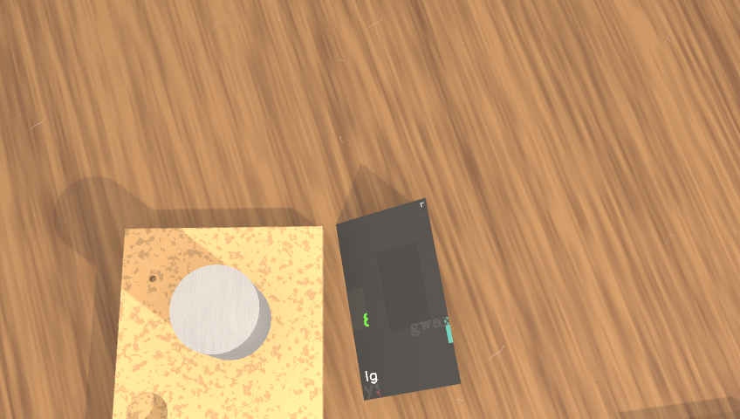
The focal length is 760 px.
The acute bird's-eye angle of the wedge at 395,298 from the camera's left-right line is 81°.
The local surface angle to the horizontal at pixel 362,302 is 29°.
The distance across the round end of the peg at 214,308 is 5 cm.
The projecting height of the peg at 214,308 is 5 cm.
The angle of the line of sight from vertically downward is 15°.
